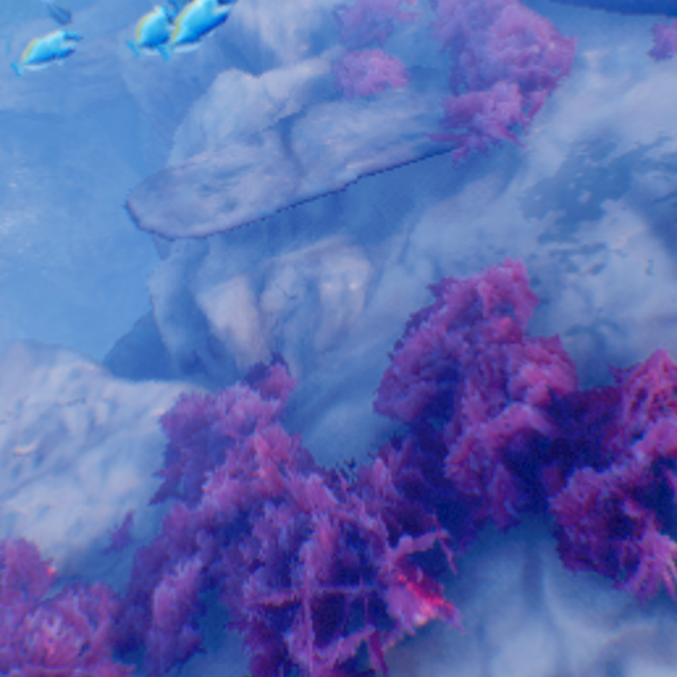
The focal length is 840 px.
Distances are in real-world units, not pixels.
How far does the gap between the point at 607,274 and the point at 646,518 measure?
94.5 inches

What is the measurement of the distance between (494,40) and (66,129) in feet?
34.7

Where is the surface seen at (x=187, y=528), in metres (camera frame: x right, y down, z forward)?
(-1.18, 1.39, 6.87)

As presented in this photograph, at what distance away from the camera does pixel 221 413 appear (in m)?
8.06

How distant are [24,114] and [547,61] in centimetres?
1123

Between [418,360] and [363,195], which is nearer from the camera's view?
[418,360]

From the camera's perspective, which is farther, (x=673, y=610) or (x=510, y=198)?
(x=510, y=198)

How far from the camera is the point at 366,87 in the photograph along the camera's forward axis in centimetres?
1027

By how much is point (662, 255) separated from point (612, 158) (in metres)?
1.59

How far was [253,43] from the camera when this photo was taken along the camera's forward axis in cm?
1206

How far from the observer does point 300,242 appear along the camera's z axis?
9.84m

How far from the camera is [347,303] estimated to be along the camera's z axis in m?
8.97

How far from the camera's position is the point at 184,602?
651cm

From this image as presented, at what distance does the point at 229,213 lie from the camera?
871 cm

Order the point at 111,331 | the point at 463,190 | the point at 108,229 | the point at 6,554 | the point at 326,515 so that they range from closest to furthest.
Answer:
the point at 326,515 < the point at 6,554 < the point at 463,190 < the point at 108,229 < the point at 111,331

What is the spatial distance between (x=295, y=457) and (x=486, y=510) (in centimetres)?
198

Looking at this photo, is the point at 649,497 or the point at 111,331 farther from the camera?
the point at 111,331

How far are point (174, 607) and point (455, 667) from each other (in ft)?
7.43

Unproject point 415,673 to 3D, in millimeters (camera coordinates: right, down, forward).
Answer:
(423, 1816, 5288)

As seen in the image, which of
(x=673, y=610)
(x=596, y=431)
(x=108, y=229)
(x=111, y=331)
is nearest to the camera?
(x=673, y=610)

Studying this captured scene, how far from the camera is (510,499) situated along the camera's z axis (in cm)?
550

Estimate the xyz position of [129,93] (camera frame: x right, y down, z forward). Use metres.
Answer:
(-4.03, -4.77, 15.43)

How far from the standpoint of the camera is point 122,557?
8107 millimetres
